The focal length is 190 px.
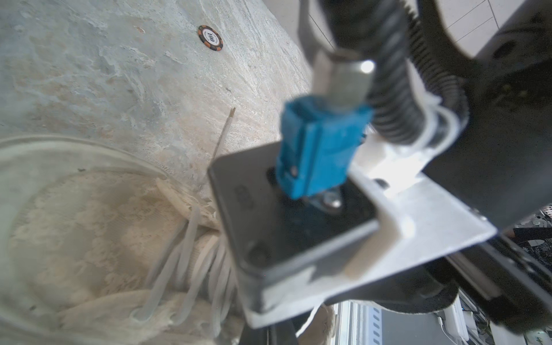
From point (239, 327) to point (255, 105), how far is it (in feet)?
0.922

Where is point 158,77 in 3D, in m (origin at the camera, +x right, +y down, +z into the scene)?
(-0.127, -0.113, 0.225)

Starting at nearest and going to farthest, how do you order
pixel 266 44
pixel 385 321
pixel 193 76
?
pixel 193 76 < pixel 385 321 < pixel 266 44

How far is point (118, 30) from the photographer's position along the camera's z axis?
0.697 feet

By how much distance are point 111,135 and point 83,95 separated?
0.040m

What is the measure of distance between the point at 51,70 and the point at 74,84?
16 mm

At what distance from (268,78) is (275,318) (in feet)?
1.226

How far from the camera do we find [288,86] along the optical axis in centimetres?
39.3

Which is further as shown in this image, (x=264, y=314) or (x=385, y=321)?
(x=385, y=321)

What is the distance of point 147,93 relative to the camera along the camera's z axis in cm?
21.0

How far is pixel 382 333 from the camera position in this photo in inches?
12.81

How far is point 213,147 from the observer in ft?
0.785

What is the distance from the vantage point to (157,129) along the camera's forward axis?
0.669 feet

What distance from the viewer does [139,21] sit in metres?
0.232

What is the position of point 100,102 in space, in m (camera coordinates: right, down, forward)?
(-0.156, -0.069, 0.180)

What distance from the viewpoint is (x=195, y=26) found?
11.27 inches

